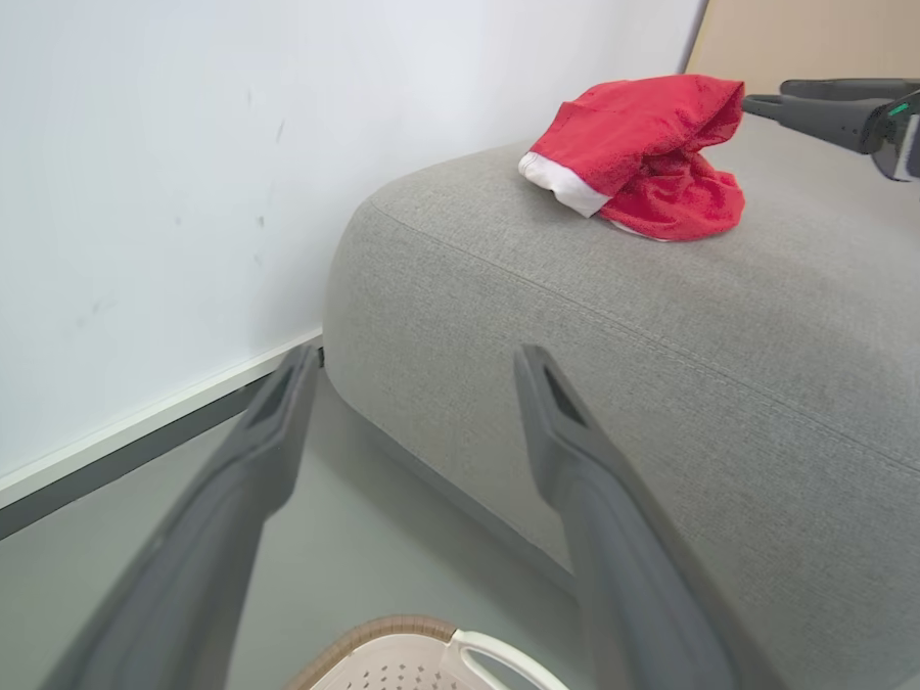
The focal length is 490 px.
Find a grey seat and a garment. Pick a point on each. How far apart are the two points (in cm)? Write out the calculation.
Grey seat: at (768, 349), depth: about 31.4 cm
Garment: at (613, 156), depth: about 36.8 cm
Gap in the image plane: about 16.5 cm
Depth gap = 36.8 - 31.4 = 5.4 cm
Straight-line distance = sqrt(gap in the image plane^2 + depth gap^2) = sqrt(16.5^2 + 5.4^2) = 17.4 cm
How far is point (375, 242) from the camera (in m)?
0.451
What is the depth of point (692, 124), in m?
0.356
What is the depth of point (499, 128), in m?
0.804
